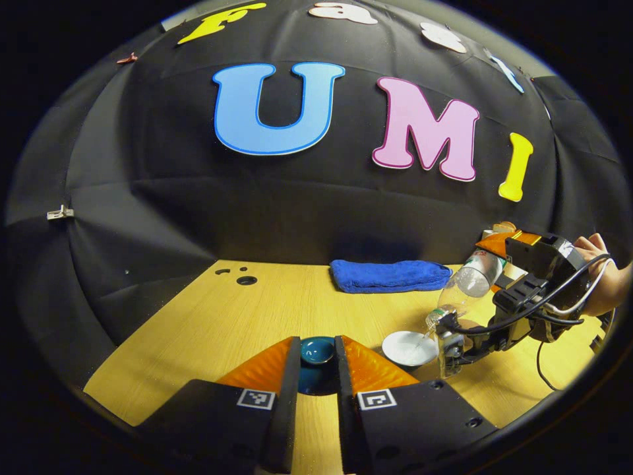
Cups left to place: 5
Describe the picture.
A gripper with orange fingers is at a dark teal cup on a wooden table, with a white saucer, a blue cloth and a second hand-held gripper with a clear bottle nearby, in front of a black backdrop with colorful letters.
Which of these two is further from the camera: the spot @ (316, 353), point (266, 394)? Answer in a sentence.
In this photo, of the spot @ (316, 353) and point (266, 394), the more distant one is the spot @ (316, 353).
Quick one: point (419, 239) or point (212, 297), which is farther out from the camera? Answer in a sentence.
Given point (212, 297) and point (419, 239), the farther one from the lens is point (419, 239).
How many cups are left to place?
5 cups
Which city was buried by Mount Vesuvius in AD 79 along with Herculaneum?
Pompeii was buried by the eruption.
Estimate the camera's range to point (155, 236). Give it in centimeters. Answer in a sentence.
In this image, the depth of point (155, 236) is roughly 48.6 cm.
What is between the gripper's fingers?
A dark teal cup
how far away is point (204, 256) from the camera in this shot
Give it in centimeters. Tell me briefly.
The image puts point (204, 256) at a depth of 58.9 cm.
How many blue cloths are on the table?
There is one blue cloth on the table.
